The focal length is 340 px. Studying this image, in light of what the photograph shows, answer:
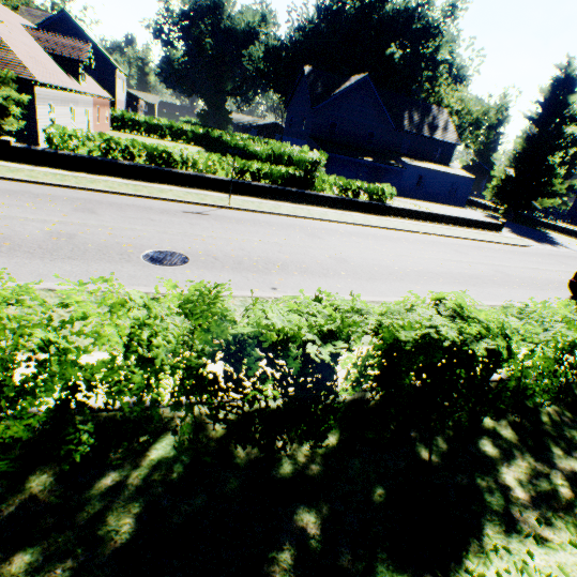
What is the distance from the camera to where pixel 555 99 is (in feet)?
111

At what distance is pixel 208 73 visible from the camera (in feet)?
242

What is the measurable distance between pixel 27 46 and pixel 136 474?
28.3 metres

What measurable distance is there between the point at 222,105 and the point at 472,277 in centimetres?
8061

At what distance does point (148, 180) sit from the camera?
17172mm

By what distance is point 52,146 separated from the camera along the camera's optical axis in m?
16.1

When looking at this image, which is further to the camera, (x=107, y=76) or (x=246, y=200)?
(x=107, y=76)

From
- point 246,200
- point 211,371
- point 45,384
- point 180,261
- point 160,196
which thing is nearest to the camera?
point 45,384

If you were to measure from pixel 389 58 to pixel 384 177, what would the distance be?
16.4 metres

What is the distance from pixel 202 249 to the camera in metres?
9.95

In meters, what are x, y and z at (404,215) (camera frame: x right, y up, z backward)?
(7.67, 4.83, -22.41)

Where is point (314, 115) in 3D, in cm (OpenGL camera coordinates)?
(285, 1891, -3709)

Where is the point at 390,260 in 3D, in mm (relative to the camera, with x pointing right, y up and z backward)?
(3843, 1054, -12780)

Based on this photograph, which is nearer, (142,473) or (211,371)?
(211,371)

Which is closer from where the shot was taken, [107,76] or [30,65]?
[30,65]

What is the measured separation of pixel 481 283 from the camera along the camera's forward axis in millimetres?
12407

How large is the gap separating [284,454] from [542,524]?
3056 millimetres

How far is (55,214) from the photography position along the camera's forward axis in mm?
10295

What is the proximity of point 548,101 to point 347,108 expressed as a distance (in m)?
20.1

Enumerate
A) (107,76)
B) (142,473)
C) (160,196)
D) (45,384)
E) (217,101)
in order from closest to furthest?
(45,384)
(142,473)
(160,196)
(107,76)
(217,101)

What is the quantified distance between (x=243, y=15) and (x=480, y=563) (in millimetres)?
85718

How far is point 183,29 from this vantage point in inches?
2556

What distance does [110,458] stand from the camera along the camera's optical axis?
3.45 m
